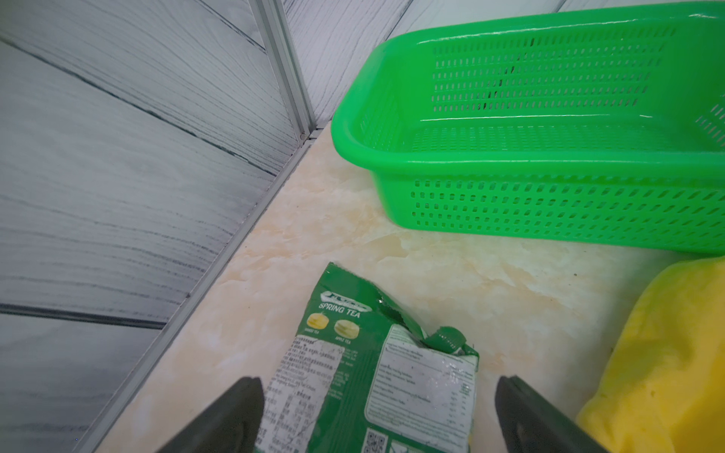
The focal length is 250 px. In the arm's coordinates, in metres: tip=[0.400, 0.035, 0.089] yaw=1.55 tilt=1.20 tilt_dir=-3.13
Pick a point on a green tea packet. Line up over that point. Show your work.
Green tea packet: pixel (353, 353)
Where the gripper would land: (376, 405)
Gap right in the image ≈ -0.014 m
Gap up in the image ≈ 0.026 m
Image right, in the arm's axes = (cos(yaw), sin(yaw)) = (cos(1.55), sin(1.55)) = (0.021, 1.000)
Image up, in the arm's axes = (-sin(yaw), cos(yaw)) = (-1.000, 0.021)
Move = gap right * image right + gap up * image up = -0.014 * (0.021, 1.000) + 0.026 * (-1.000, 0.021) = (-0.026, -0.013) m
Goal = tip + move = (0.400, 0.035) + (-0.026, -0.013) = (0.374, 0.022) m
Distance to move = sqrt((-0.026)^2 + (-0.013)^2) = 0.029 m
Lined up already (within 0.02 m)? 0.029 >= 0.02, so no
